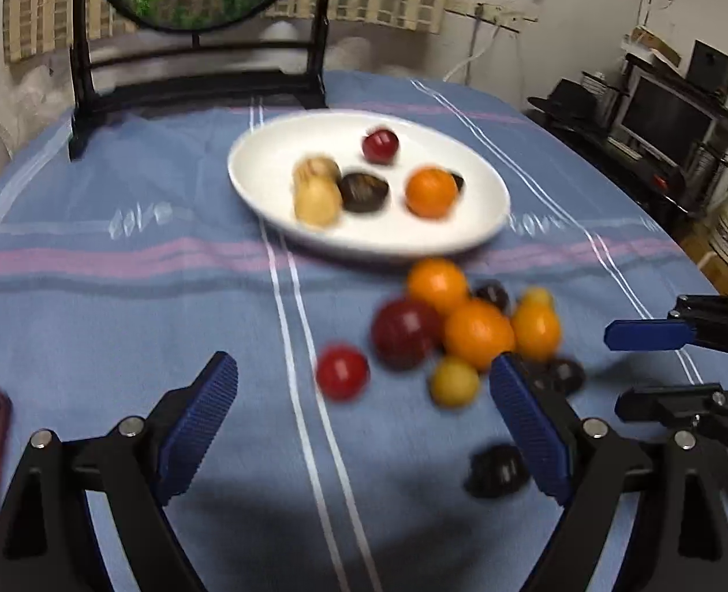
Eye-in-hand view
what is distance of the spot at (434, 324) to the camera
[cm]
18.7 cm
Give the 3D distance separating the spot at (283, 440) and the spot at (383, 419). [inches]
2.1 in
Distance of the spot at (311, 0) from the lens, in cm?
71.6 cm
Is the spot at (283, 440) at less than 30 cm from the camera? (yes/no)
yes
